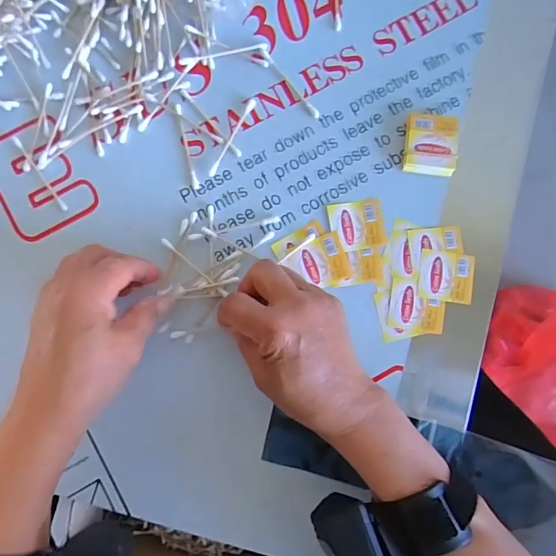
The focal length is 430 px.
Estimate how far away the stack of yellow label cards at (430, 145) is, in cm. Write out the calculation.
Endpoints: (430, 114), (430, 175)
True size ≈ 5.0 cm
Size in pixels = 175 - 114 = 61 px
Distance = focal length × true size / size in pixels = 430 × 5.0 / 61 = 35.2 cm
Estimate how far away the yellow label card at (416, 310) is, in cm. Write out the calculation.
Endpoints: (388, 307), (445, 307)
True size ≈ 4.5 cm
Size in pixels = 445 - 388 = 57 px
Distance = focal length × true size / size in pixels = 430 × 4.5 / 57 = 33.9 cm
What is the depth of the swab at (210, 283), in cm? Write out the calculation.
Endpoints: (161, 240), (229, 283)
True size ≈ 6.3 cm
Size in pixels = √((229 - 161)² + (283 - 240)²) = 80 px
Distance = focal length × true size / size in pixels = 430 × 6.3 / 80 = 33.9 cm
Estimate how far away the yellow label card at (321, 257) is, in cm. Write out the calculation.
Endpoints: (293, 270), (335, 234)
True size ≈ 4.4 cm
Size in pixels = √((335 - 293)² + (270 - 234)²) = 55 px
Distance = focal length × true size / size in pixels = 430 × 4.4 / 55 = 34.4 cm
